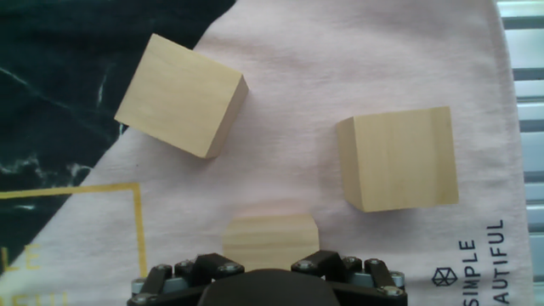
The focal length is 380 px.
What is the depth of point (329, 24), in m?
0.292
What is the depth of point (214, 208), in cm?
29.5
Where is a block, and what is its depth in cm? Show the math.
Pixel: (185, 93)
Endpoints: (165, 140), (202, 56)
Apparent span = √((202 - 165)² + (140 - 56)²) = 92 px
True span ≈ 5.7 cm
Distance = focal length · true span / apparent span = 380 · 5.7 / 92 = 23.5 cm
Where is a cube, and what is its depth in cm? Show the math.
Pixel: (269, 241)
Endpoints: (223, 244), (318, 241)
Apparent span = √((318 - 223)² + (244 - 241)²) = 95 px
True span ≈ 5.9 cm
Distance = focal length · true span / apparent span = 380 · 5.9 / 95 = 23.6 cm
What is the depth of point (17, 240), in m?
0.295
